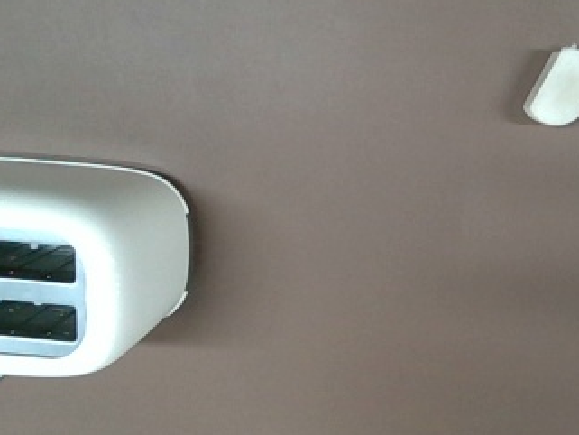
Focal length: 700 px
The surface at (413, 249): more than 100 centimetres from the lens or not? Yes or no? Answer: no
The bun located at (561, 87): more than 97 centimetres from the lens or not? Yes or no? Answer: no
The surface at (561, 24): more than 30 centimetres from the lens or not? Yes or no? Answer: yes
